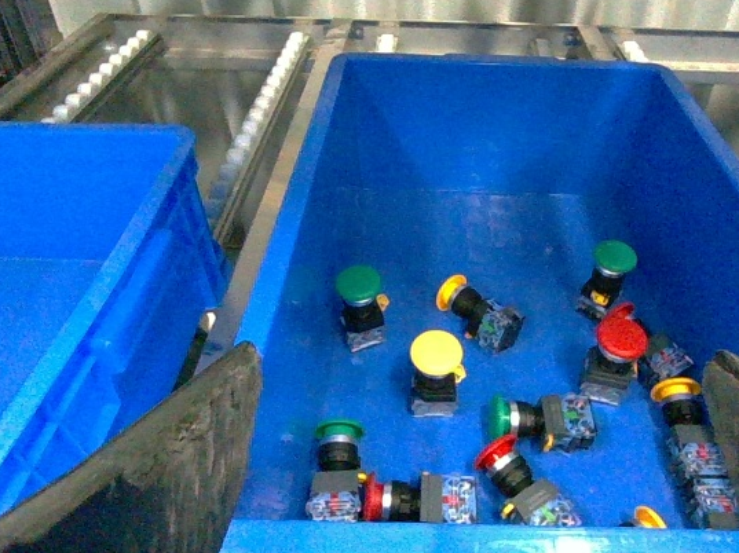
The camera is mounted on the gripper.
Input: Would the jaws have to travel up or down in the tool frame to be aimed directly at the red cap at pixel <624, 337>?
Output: down
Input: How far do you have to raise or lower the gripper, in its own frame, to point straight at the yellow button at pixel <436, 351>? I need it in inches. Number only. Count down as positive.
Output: 8.7
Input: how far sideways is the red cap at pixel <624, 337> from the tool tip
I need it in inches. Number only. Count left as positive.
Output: -5.8
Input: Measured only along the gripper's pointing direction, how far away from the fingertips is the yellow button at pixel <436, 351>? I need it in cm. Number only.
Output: 25.4
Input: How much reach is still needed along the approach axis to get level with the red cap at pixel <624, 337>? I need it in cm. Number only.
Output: 25.8
